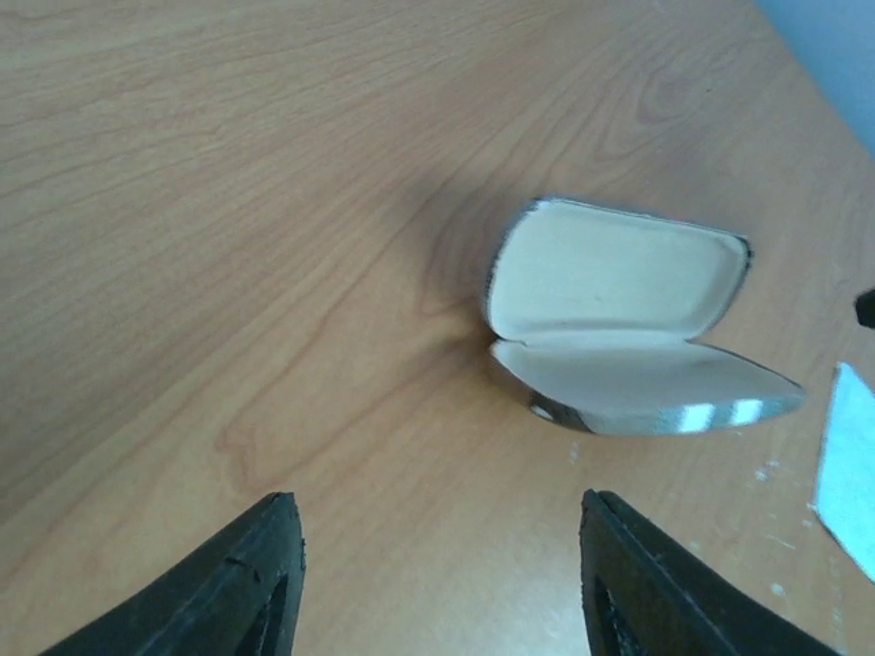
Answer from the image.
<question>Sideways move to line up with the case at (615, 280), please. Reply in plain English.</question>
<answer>3.2 inches to the right or so.</answer>
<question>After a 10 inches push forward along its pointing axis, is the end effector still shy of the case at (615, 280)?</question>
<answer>No.</answer>
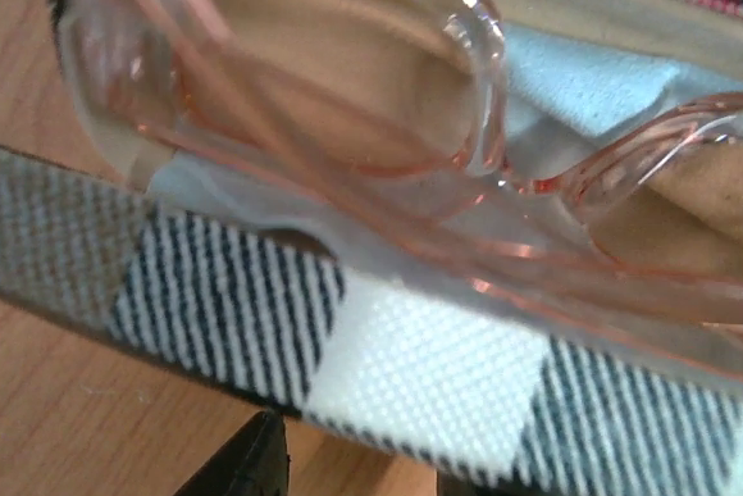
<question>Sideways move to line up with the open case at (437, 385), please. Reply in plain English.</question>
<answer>0.3 inches to the right or so.</answer>
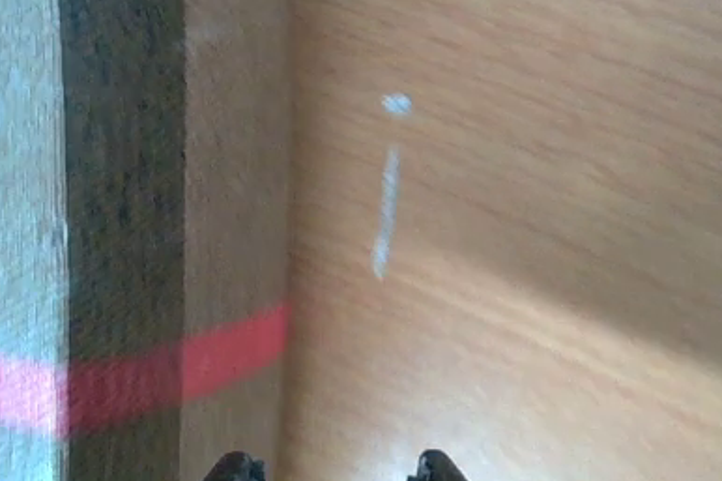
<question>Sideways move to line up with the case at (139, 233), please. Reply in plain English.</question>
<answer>1.0 inches to the left or so.</answer>
